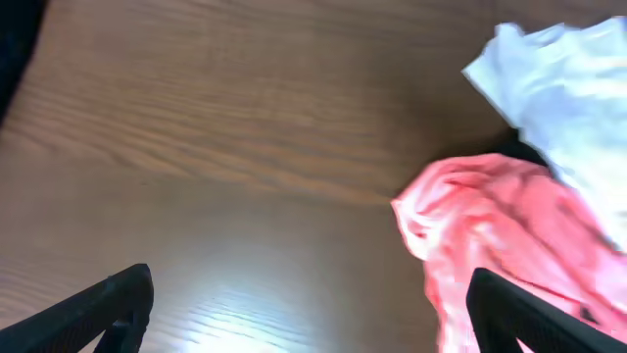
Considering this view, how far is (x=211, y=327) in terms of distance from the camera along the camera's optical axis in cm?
33.0

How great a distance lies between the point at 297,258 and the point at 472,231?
171 mm

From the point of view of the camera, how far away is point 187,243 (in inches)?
13.62

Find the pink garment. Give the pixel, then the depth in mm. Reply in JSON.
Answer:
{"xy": [509, 235], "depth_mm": 260}

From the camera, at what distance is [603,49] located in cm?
31.1

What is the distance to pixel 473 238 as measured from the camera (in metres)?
0.278

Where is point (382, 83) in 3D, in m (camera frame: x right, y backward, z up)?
(0.081, -0.358, 0.103)

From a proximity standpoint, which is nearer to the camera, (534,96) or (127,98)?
(534,96)

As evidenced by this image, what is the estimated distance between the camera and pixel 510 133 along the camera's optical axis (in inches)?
13.28

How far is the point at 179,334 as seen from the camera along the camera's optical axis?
13.04 inches

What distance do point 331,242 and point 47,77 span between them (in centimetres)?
40.2

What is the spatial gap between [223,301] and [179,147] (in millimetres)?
177

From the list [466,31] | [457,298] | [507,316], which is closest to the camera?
[507,316]

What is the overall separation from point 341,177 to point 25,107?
1.294 ft

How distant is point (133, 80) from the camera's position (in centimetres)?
38.1

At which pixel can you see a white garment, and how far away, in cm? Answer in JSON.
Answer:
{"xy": [563, 93], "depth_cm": 30.8}

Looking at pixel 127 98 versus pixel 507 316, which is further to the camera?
pixel 127 98

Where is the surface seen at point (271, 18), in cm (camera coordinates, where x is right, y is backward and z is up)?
(-4.7, -38.1, 18.9)

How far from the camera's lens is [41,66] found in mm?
393
